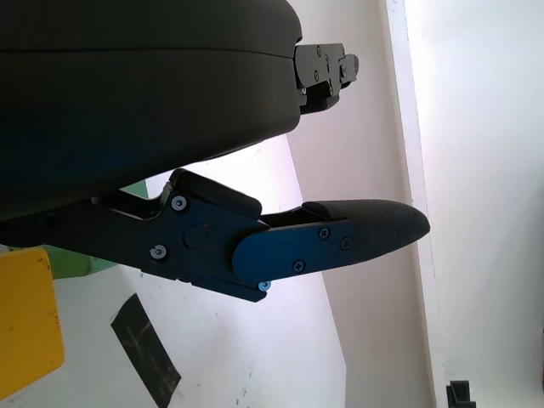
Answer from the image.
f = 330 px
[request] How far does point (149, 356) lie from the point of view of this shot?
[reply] 214 mm
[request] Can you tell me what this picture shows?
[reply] A black robotic gripper with jointed fingers reaches over a white surface that has a yellow object, something green and a strip of black on it, with pale walls beyond.
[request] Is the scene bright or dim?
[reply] It's bright, with parts of the white surface looking washed out.
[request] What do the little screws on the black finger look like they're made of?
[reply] They look like metal.
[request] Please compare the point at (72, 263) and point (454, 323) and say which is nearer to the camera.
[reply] The point at (72, 263)
